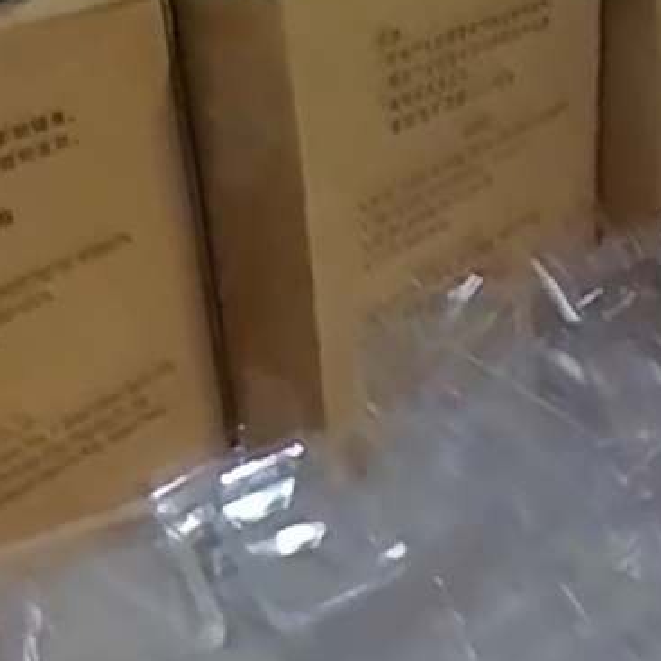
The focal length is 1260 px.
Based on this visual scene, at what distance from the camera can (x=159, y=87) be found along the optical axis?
597mm

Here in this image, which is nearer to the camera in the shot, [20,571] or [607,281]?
[20,571]

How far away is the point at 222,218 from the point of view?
63.8 cm

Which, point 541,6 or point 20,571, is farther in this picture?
point 541,6

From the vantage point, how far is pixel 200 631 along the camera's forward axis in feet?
1.88

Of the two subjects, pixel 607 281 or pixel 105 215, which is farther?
pixel 607 281

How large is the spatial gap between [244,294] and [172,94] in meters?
0.11

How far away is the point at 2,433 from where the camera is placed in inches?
22.71

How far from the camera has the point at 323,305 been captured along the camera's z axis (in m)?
0.62

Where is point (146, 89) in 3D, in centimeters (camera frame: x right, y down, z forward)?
(-8.7, -11.4, 59.0)

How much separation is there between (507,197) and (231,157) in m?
0.19

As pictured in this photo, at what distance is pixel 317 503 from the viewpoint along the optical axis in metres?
0.64

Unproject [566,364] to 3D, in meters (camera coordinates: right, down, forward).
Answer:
(0.124, 0.018, 0.662)

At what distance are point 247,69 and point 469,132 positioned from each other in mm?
155

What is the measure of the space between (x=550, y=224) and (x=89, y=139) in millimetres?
315

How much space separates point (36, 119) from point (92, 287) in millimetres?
85

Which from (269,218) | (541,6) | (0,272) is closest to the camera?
(0,272)

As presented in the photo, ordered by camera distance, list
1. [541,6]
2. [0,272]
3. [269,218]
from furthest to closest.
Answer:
1. [541,6]
2. [269,218]
3. [0,272]

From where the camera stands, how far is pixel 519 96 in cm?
72.0

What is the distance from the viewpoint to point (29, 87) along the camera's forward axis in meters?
0.54

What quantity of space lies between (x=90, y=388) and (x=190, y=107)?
0.478 feet

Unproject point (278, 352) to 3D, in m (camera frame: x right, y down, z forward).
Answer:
(-0.027, 0.011, 0.650)

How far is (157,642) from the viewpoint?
0.57 meters
